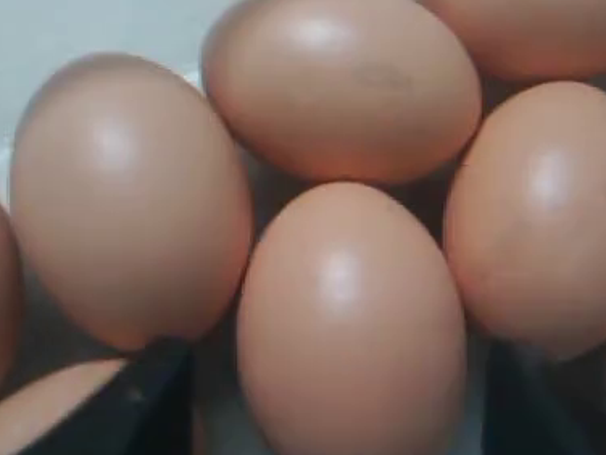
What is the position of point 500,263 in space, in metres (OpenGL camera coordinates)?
(0.038, -0.007, -0.150)

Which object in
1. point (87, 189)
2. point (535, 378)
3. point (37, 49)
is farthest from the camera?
point (37, 49)

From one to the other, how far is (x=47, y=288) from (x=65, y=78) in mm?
39

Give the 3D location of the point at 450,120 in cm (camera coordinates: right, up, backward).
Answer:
(3.0, 2.2, -15.9)

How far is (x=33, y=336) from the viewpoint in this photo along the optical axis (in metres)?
0.18

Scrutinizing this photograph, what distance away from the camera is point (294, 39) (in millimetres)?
150

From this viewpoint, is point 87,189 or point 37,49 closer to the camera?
point 87,189

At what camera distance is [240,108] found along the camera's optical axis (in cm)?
15.2

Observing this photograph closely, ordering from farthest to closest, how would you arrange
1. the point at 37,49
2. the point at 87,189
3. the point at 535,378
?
the point at 37,49
the point at 87,189
the point at 535,378

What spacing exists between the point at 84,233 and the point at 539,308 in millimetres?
84

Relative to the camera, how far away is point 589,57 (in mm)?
163

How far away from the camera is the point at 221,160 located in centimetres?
15.2

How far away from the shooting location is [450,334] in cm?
14.8

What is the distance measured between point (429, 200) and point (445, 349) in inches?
1.79

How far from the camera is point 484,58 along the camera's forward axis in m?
0.17

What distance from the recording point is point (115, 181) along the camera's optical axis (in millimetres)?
140

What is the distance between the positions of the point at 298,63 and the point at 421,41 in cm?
2.6

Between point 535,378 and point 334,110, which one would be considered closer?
point 535,378

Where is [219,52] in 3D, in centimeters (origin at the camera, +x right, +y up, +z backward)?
(-1.6, 3.4, -15.4)

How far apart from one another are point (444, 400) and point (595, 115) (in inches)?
2.50

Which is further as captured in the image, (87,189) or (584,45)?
(584,45)

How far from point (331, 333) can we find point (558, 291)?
44 mm

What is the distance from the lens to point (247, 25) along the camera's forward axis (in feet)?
0.50
